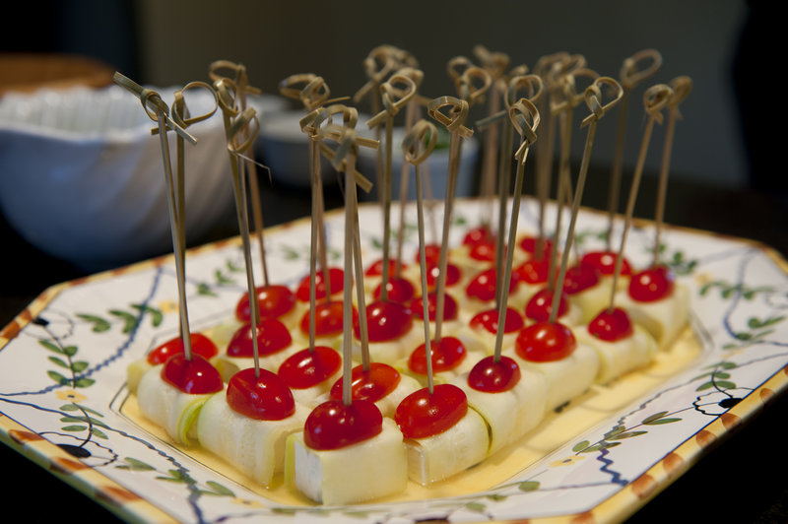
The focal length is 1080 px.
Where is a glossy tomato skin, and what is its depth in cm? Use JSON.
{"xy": [342, 425], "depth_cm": 26.4}
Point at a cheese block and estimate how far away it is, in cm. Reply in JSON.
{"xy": [349, 468], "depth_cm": 26.4}
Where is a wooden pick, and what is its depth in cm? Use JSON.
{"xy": [234, 149], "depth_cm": 27.3}
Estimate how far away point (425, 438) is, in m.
0.281
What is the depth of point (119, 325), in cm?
35.4
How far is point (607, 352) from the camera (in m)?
0.337
